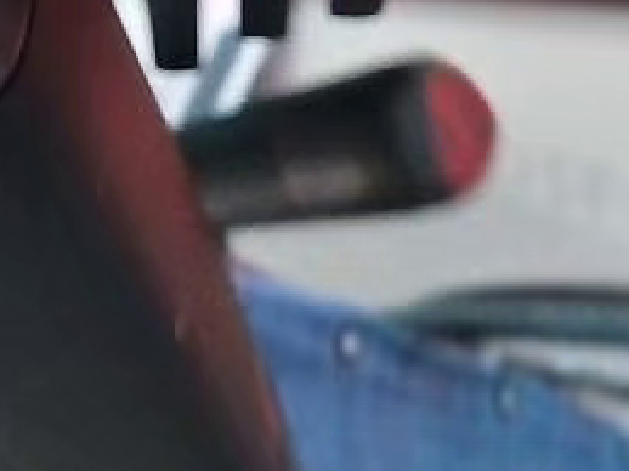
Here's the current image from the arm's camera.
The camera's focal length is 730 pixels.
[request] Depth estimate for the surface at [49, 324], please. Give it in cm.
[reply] roughly 7.0 cm
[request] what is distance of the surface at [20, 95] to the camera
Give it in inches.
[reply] roughly 2.3 in
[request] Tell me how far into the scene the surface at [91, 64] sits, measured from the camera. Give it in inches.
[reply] roughly 2.6 in
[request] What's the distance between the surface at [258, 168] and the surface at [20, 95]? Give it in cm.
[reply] roughly 5.9 cm
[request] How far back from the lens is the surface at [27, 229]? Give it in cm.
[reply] roughly 6.4 cm
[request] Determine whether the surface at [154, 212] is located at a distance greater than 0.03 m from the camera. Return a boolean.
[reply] true
